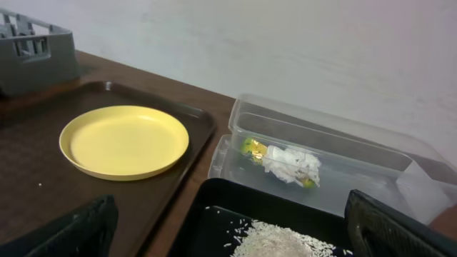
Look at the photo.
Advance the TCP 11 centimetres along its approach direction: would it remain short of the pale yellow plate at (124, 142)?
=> Yes.
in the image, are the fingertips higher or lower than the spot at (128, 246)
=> Higher.
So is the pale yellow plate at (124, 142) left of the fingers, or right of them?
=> Left.
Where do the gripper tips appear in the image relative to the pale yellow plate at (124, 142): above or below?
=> Below.
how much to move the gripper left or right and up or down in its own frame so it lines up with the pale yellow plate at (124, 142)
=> 16.5 centimetres left; 10.5 centimetres down.
